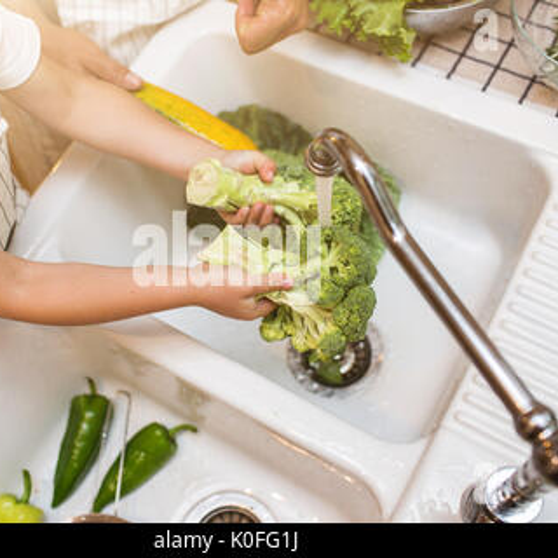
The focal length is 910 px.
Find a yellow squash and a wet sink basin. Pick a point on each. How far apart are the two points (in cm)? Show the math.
Yellow squash: at (194, 119), depth ≈ 84.6 cm
Wet sink basin: at (436, 204), depth ≈ 89.3 cm
Offset across the image ≈ 24.7 cm
Depth offset = 89.3 − 84.6 = 4.7 cm
Straight-line distance = √(offset across the image² + depth offset²) = √(24.7² + 4.7²) = 25.1 cm
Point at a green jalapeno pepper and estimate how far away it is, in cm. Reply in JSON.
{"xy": [81, 442], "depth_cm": 84.7}
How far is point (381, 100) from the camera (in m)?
0.835
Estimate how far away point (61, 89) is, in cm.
80.4
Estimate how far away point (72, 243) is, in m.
0.831
